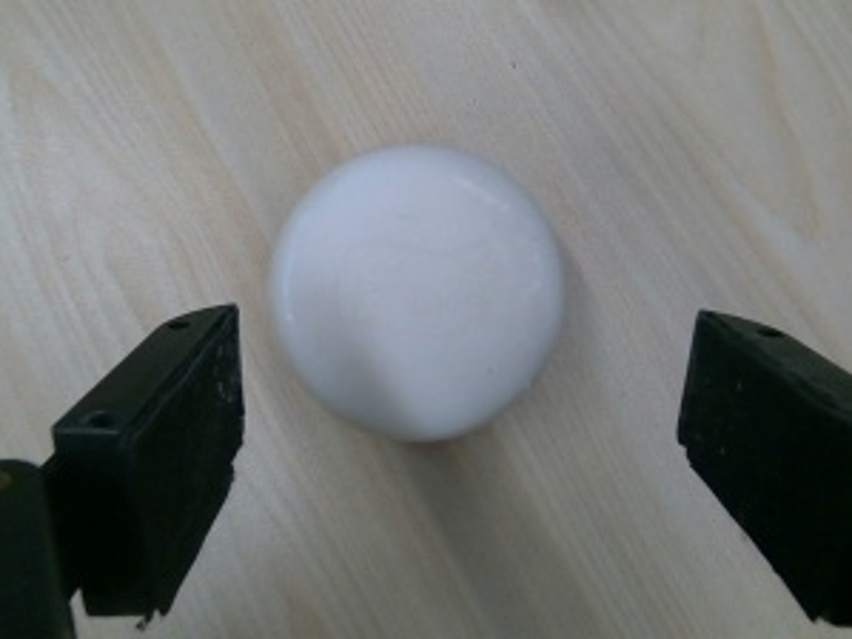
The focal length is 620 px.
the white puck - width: 0.062 meters
